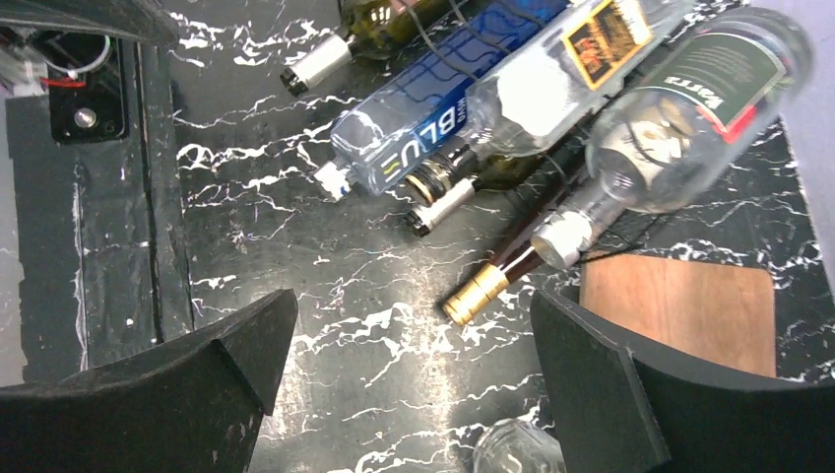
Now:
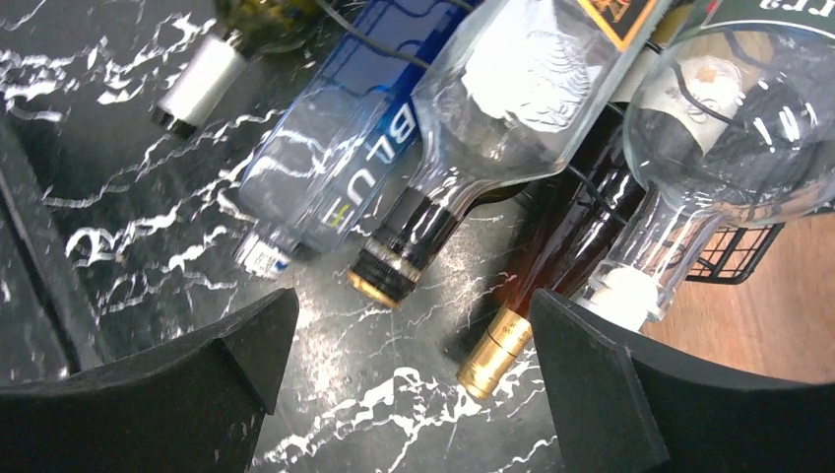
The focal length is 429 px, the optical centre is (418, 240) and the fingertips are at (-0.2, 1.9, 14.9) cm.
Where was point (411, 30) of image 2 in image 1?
[463, 68]
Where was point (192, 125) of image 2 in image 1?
[306, 87]
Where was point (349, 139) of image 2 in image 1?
[402, 128]
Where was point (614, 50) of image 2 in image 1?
[587, 89]
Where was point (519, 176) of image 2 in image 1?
[519, 152]
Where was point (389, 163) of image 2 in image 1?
[431, 144]
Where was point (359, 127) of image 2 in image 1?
[412, 121]
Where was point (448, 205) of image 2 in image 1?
[477, 152]
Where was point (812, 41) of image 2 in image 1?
[694, 106]
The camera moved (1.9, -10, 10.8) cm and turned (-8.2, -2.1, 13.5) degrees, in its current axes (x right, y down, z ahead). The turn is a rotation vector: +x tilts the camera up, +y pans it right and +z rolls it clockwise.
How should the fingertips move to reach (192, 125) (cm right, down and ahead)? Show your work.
In image 1: (306, 87)
Lens distortion: small
Without the rotation = (306, 87) rotated by (8.2, 2.1, -13.5) degrees = (275, 47)
Parallax in x = 275 - 192 = 83 px
Pixels from centre = 275 - 418 = -143 px
Depth = (focal length * move right - pixels from centre * move ahead) / parallax = (429 * 1.9 - (-143) * 10.8) / 83 = (815.1 - (-1544.4)) / 83 = 2359.5 / 83 = 28.4 cm
Right of the camera ≈ -15.1 cm
Down from the camera ≈ -7.7 cm
From the fingertips = (right, down, depth) - fingertips = (-15.1, -7.7, 28.4) - (-0.2, 1.9, 14.9) = (-14.9, -9.6, 13.5) cm
Between the fingers? no
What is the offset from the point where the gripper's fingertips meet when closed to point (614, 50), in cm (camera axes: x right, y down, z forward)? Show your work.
In image 1: (587, 89)
Lens distortion: small
Without the rotation = (587, 89) rotated by (8.2, 2.1, -13.5) degrees = (567, -28)
Parallax in y = -28 - 50 = -78 px
Pixels from centre = -28 - 240 = -268 px
Depth = (focal length * move down - pixels from centre * move ahead) / parallax = (429 * (-10) - (-268) * 10.8) / (-78) = (-4290 - (-2894.4)) / (-78) = -1395.6 / (-78) = 17.9 cm
Right of the camera = (x - centre x) * depth / focal length = (614 - 418) * 17.9 / 429 = 8.2 cm
Down from the camera = (y - centre y) * depth / focal length = (50 - 240) * 17.9 / 429 = -7.9 cm
From the fingertips = (right, down, depth) - fingertips = (8.2, -7.9, 17.9) - (-0.2, 1.9, 14.9) = (8.4, -9.8, 3.0) cm
Between the fingers? no
